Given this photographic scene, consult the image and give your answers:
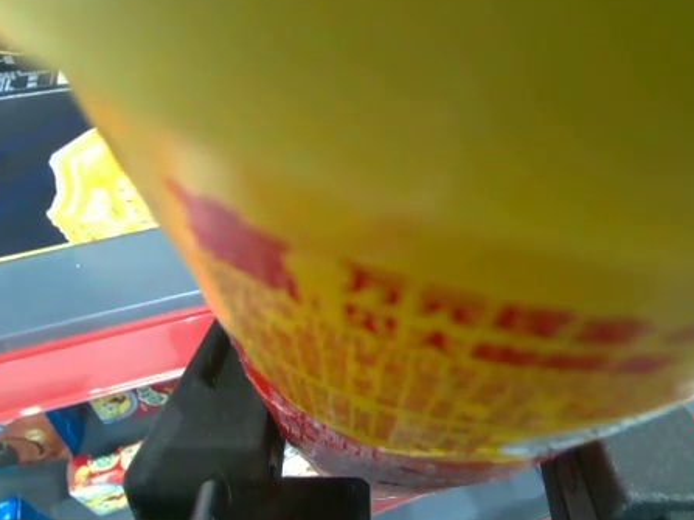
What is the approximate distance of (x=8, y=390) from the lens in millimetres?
283

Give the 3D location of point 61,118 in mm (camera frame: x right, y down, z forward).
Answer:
(-151, -75, 274)

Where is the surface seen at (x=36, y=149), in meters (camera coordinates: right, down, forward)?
(-0.167, -0.060, 0.280)

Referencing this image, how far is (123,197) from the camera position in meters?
0.318

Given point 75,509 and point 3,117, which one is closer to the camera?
point 3,117

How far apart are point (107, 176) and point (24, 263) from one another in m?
0.079

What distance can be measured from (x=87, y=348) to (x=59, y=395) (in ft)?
0.105

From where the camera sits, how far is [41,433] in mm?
566

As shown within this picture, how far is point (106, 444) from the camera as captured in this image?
2.043 ft

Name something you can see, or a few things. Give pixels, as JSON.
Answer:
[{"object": "yellow chips can", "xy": [485, 179]}]

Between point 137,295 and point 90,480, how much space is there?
0.345m

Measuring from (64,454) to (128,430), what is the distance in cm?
7.0

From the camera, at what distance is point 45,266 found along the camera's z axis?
0.317 meters

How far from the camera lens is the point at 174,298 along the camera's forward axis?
0.303m

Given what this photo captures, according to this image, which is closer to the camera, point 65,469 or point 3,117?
point 3,117

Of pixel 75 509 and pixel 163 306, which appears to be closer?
pixel 163 306

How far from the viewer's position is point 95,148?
0.291 metres

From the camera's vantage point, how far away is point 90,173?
0.983 ft
